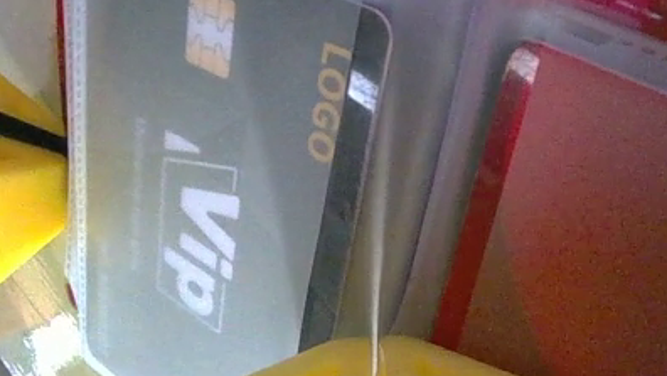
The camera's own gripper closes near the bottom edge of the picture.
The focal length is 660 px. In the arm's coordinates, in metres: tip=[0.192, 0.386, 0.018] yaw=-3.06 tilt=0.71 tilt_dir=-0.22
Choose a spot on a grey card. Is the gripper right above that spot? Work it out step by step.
Grey card: at (226, 161)
Where the gripper would land: (400, 348)
Error right in the picture: about -0.022 m
Error up in the picture: about 0.028 m
Picture right, in the arm's axes = (cos(yaw), sin(yaw)) = (cos(-3.06), sin(-3.06)) = (-0.997, -0.082)
Picture up, in the arm's axes = (-sin(yaw), cos(yaw)) = (0.082, -0.997)
Move = error right * picture right + error up * picture up = -0.022 * (-0.997, -0.082) + 0.028 * (0.082, -0.997) = (0.024, -0.026) m
Goal = tip + move = (0.192, 0.386) + (0.024, -0.026) = (0.216, 0.360) m
Distance to move = sqrt(0.024^2 + (-0.026)^2) = 0.035 m
Lined up (within 0.02 m)? 0.035 >= 0.02, so no
